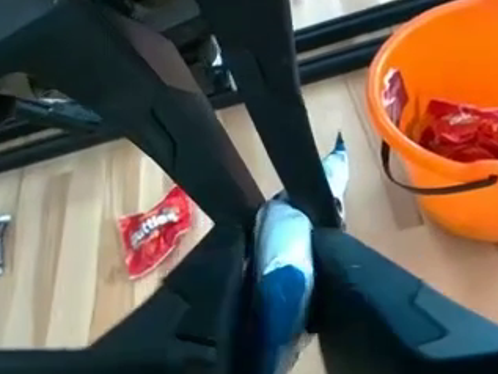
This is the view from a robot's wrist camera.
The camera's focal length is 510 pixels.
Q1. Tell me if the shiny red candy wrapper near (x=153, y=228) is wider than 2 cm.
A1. Yes.

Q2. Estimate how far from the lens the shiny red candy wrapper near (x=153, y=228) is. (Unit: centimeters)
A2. It's about 48.1 cm away.

